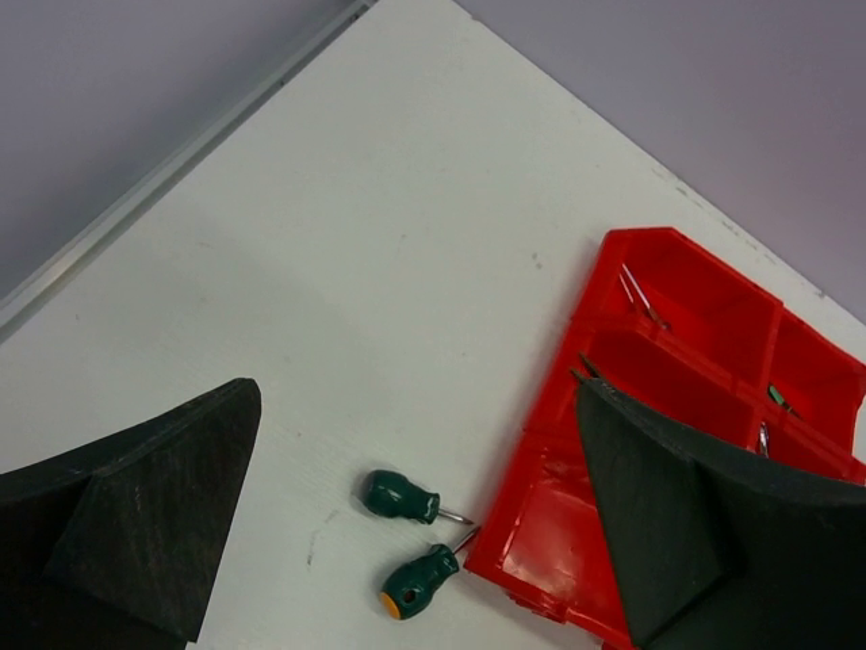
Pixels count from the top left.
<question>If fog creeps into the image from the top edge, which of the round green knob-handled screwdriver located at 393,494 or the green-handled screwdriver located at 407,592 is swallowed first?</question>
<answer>The round green knob-handled screwdriver</answer>
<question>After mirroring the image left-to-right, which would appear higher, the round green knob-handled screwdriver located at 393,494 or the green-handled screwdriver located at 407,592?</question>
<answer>The round green knob-handled screwdriver</answer>
